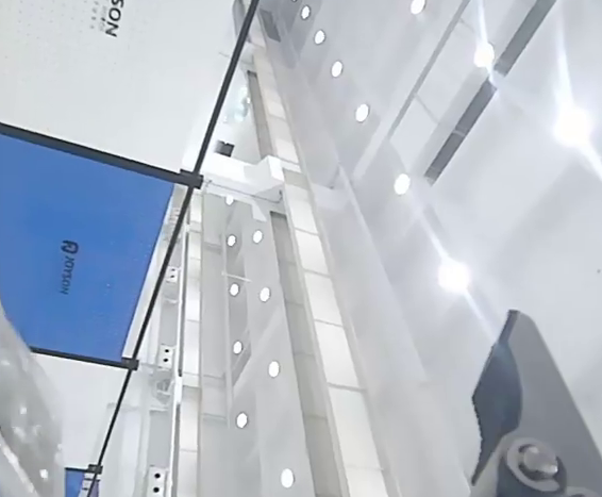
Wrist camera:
The spot at [101, 270] has a depth from the camera of 9.1 feet.
Along the camera's viewing axis, the spot at [34, 268] is 8.9 feet out.
Between the spot at [85, 211] and the spot at [68, 175], the distance is 0.7 feet.
